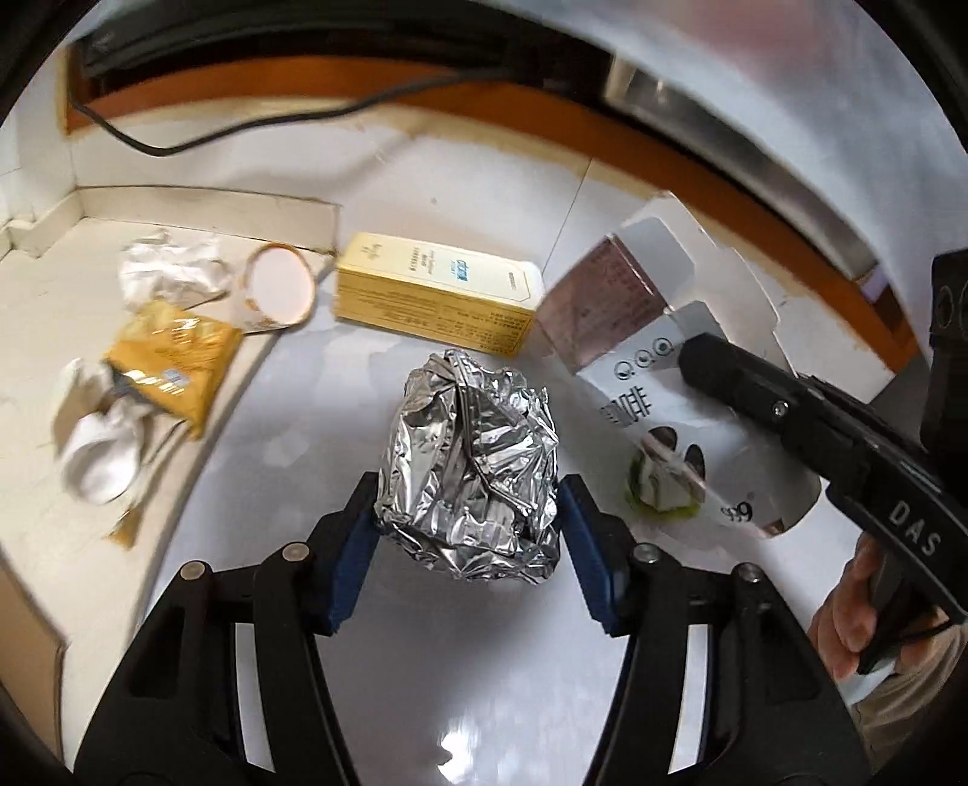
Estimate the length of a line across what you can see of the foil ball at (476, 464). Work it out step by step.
Actual span ≈ 5.6 cm
Edge pixels: (384, 458), (558, 471)
Span in the image = √((558 - 384)² + (471 - 458)²) = 174 px
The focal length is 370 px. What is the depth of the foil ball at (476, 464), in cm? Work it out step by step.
Depth = focal length × actual span / span in the image = 370 × 5.6 / 174 = 11.9 cm
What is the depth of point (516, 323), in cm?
21.7
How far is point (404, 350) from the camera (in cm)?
20.7
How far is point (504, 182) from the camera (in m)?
0.222
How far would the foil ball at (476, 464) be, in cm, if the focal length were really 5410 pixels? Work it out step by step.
Depth = focal length × actual span / span in the image = 5410 × 5.6 / 174 = 174.1 cm
